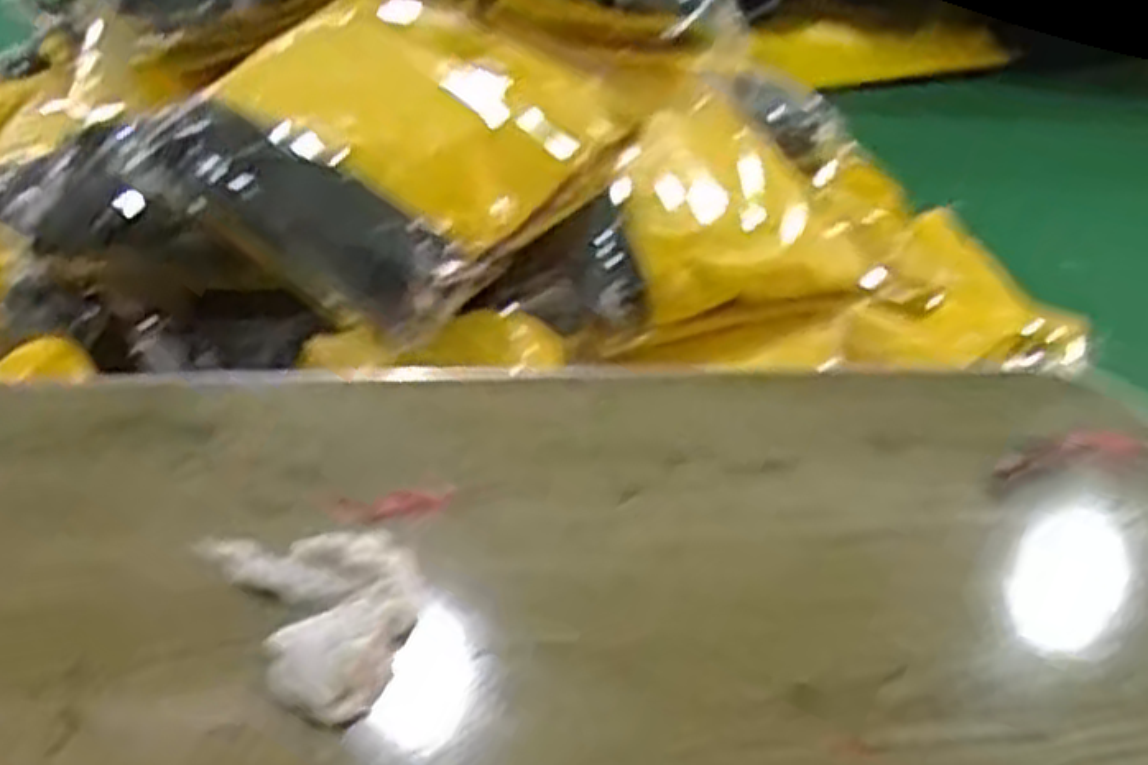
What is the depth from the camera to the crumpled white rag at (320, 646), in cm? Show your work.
Opposite edges: (195, 553), (412, 553)
True span parallel to the image plane ≈ 10.4 cm
Apparent span = 412 - 195 = 217 px
Focal length ≈ 1190 px
Depth = focal length * true span / apparent span = 1190 * 10.4 / 217 = 57.0 cm
